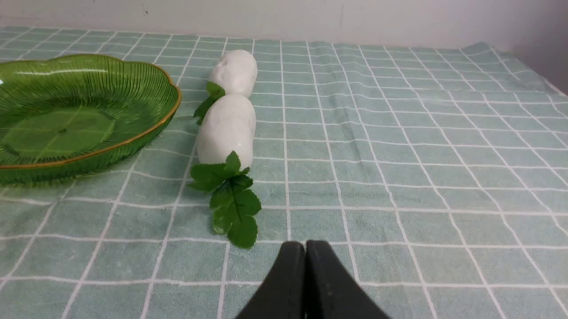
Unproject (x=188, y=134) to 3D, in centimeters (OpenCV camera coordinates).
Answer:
(-11.4, -3.6, 44.3)

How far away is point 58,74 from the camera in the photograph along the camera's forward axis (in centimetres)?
48.9

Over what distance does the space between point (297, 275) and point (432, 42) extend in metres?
0.754

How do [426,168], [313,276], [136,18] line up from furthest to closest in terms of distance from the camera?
[136,18] → [426,168] → [313,276]

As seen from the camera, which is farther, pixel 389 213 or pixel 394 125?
pixel 394 125

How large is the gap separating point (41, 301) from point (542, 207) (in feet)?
1.365

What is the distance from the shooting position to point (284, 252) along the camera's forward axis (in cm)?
10.7

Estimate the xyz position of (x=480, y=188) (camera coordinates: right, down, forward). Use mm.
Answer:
(185, 22, 397)

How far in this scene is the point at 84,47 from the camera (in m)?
0.645

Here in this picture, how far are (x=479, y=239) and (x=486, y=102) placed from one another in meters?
0.300

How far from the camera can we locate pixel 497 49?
745mm

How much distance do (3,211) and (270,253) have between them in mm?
218

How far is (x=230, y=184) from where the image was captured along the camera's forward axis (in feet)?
1.091

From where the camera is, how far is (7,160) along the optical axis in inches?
15.07

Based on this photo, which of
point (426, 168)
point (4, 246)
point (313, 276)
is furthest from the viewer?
point (426, 168)

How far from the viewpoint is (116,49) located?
0.643 meters

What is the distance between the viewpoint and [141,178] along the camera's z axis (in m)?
0.371

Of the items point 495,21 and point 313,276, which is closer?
point 313,276

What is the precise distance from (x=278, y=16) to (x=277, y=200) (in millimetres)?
469

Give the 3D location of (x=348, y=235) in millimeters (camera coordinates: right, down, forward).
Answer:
(46, 57, 330)

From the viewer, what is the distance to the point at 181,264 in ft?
0.961

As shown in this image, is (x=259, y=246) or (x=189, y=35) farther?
(x=189, y=35)

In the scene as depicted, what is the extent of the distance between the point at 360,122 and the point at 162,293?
12.30 inches
